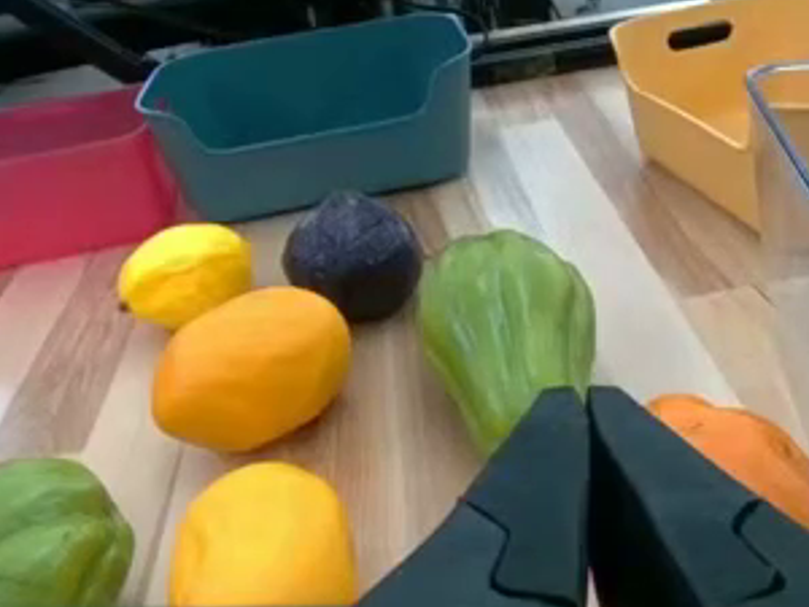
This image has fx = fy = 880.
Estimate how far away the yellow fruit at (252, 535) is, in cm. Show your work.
Real size ≈ 4.8 cm
Edge pixels: (179, 535), (349, 535)
Size in the image = 349 - 179 = 170 px
Distance from the camera = focal length × real size / size in the image = 880 × 4.8 / 170 = 24.8 cm
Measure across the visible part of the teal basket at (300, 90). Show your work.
Real size ≈ 18.3 cm
Edge pixels: (160, 147), (467, 88)
Size in the image = √((467 - 160)² + (147 - 88)²) = 313 px
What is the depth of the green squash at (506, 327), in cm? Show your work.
Real size ≈ 6.6 cm
Edge pixels: (435, 367), (586, 283)
Size in the image = √((586 - 435)² + (367 - 283)²) = 173 px
Distance from the camera = focal length × real size / size in the image = 880 × 6.6 / 173 = 33.6 cm
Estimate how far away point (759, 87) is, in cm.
34.2
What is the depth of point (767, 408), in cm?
33.2
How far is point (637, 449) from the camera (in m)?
0.087
